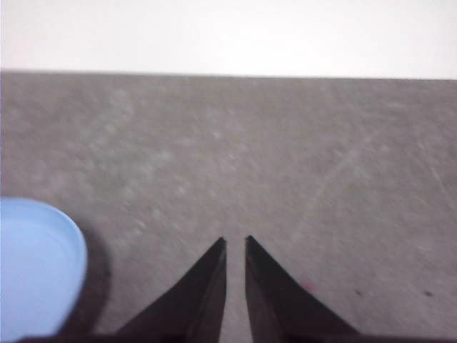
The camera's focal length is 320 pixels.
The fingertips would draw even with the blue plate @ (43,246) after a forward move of 13.3 cm.
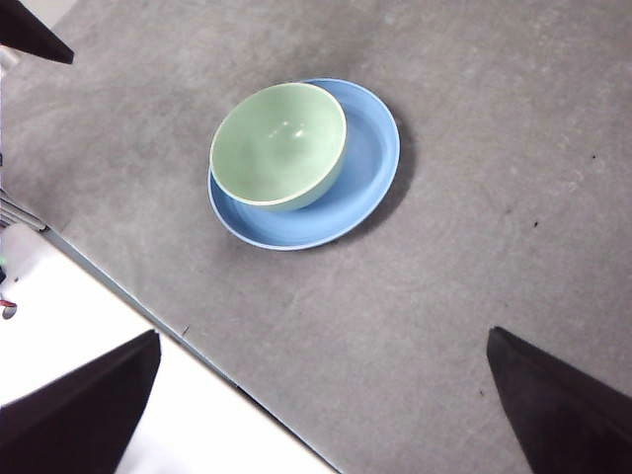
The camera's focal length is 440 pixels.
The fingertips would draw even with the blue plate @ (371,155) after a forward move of 33.7 cm.
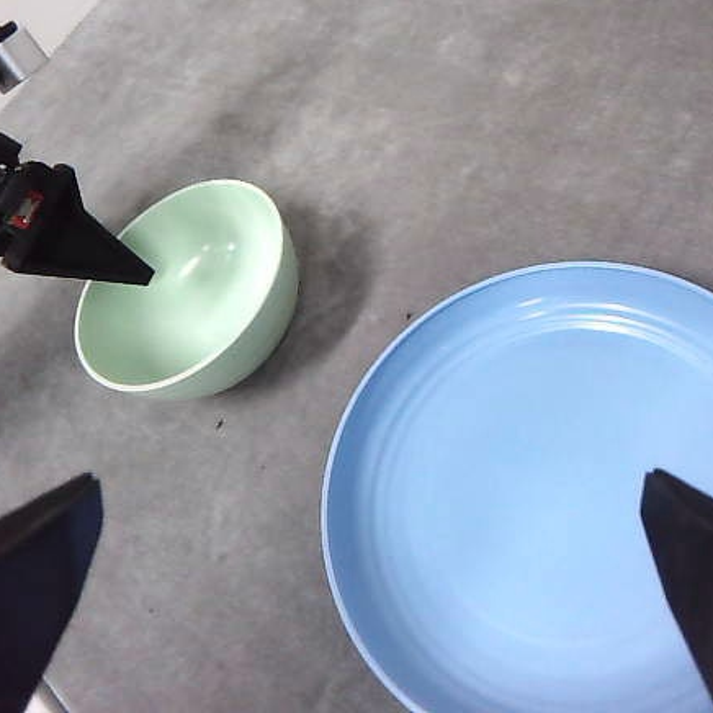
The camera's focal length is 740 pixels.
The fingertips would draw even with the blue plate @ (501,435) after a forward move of 18.3 cm.
